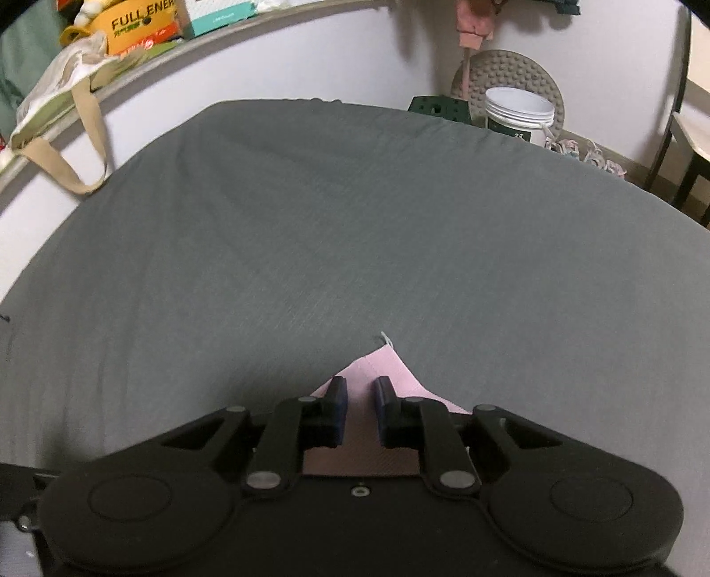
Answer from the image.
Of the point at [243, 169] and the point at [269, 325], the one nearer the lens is the point at [269, 325].
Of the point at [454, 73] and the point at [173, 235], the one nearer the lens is the point at [173, 235].
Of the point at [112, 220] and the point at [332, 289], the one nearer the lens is the point at [332, 289].
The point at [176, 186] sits 0.356 m from the camera.
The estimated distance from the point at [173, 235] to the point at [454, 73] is 1.390 m.
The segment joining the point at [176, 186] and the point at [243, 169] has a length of 0.100 m.
